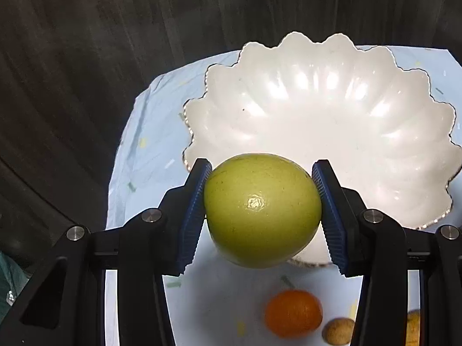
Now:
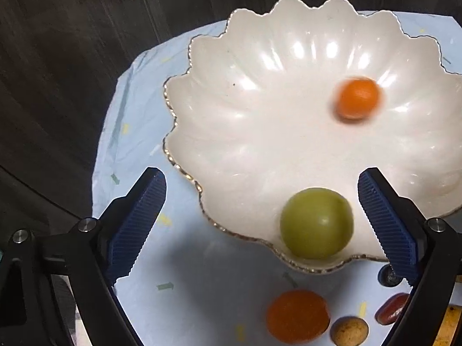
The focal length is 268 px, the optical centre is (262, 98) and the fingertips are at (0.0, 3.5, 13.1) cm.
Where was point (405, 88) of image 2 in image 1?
[396, 116]
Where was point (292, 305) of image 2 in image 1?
[287, 302]
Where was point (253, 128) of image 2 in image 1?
[259, 148]
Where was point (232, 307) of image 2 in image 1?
[234, 305]
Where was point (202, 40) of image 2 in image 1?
[218, 69]
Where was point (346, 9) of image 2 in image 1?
[346, 45]
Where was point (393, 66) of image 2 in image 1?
[387, 97]
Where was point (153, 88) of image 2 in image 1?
[170, 108]
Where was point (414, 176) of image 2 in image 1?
[398, 193]
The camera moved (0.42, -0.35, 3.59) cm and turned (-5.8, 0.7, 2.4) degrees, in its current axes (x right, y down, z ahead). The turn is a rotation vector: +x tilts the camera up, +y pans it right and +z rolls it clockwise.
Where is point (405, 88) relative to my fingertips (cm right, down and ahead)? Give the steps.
In image 1: (396, 116)
Lens distortion: too large to triangulate
Depth ≈ 26.8 cm
Right of the camera ≈ 16.0 cm
Down from the camera ≈ -1.1 cm
Offset = (right, down, depth) − fingertips = (16.0, -1.1, 26.8) − (0.0, 3.5, 13.1) = (16.0, -4.6, 13.7) cm
Between the fingers? no
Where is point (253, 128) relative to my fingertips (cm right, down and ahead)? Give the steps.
In image 1: (259, 148)
Lens distortion: small
Corrected for the turn = (259, 148) rotated by (5.8, -0.7, -2.4) degrees = (257, 121)
Parallax in y = 121 − 128 = -7 px, too small to triangulate
Depth ≈ 26.2 cm
Right of the camera = (x − centre x) × depth ÷ focal length = (253 − 262) × 26.2 ÷ 268 = -0.9 cm
Down from the camera = (y − centre y) × depth ÷ focal length = (128 − 98) × 26.2 ÷ 268 = 2.9 cm
Offset = (right, down, depth) − fingertips = (-0.9, 2.9, 26.2) − (0.0, 3.5, 13.1) = (-0.9, -0.6, 13.1) cm
Between the fingers? no
